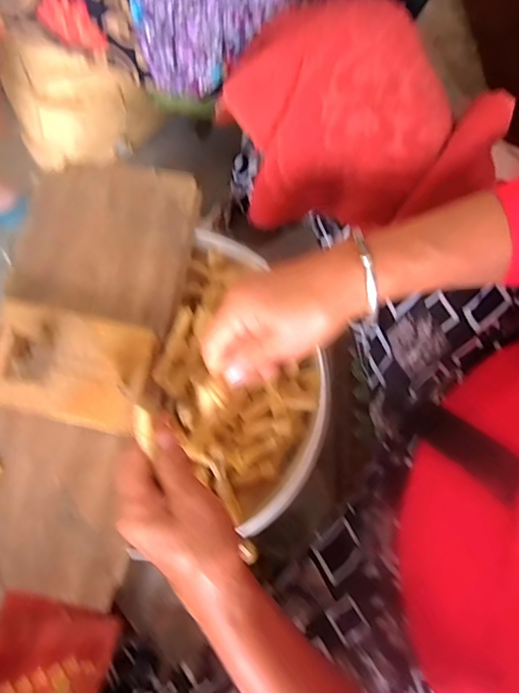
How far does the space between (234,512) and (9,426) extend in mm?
219

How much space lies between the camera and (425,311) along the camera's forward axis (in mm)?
410

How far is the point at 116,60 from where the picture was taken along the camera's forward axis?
1.515 feet

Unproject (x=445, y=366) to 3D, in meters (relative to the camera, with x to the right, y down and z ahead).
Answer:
(0.169, 0.016, 0.421)

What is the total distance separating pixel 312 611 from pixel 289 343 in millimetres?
277

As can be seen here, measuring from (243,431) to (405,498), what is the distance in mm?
152

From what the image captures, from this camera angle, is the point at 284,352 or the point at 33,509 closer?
the point at 284,352

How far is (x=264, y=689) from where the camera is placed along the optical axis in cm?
28.8

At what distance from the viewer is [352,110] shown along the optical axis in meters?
0.341

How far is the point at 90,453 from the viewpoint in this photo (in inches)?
15.75

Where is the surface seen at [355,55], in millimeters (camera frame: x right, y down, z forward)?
(71, -216, 326)

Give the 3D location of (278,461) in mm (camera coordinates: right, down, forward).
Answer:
(17, 111, 451)

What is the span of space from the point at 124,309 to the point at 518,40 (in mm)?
884

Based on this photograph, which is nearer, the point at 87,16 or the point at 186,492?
the point at 186,492

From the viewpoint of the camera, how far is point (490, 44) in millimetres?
854

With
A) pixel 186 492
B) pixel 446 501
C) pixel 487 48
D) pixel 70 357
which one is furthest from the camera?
pixel 487 48

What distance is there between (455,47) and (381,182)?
0.697m

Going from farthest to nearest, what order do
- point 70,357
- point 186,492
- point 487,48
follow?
point 487,48 → point 70,357 → point 186,492

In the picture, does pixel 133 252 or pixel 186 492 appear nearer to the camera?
pixel 186 492

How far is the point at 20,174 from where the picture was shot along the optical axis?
73.8cm

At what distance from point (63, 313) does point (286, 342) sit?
0.213 metres

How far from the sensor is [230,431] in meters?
0.443

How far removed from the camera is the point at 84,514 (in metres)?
0.394
